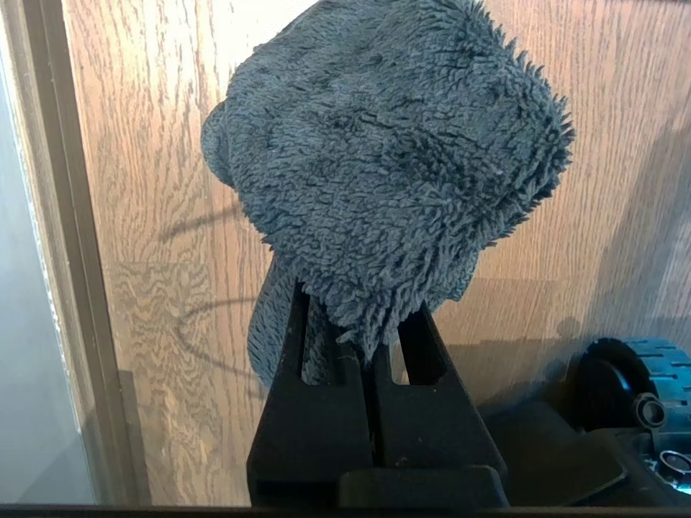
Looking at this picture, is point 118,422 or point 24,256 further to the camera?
point 118,422

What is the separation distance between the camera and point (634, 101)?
0.46m

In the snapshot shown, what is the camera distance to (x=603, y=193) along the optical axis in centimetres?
49.9

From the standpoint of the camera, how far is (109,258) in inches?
19.10

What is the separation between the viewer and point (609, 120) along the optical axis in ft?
1.54

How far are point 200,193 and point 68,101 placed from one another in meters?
0.14

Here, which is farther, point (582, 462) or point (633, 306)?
point (633, 306)

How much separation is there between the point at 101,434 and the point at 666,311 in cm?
65.8

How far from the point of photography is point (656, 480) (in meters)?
0.35

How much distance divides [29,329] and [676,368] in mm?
594

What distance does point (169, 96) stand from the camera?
1.401 ft

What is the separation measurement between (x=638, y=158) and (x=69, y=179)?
548mm

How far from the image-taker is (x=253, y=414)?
1.909ft

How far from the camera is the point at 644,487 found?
0.34 meters

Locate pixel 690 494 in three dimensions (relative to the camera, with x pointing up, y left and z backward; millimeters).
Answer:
(-165, -241, -345)

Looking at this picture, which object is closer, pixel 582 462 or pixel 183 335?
pixel 582 462

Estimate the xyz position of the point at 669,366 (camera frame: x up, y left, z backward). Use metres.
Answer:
(-0.102, -0.305, -0.466)

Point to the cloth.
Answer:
[388,165]
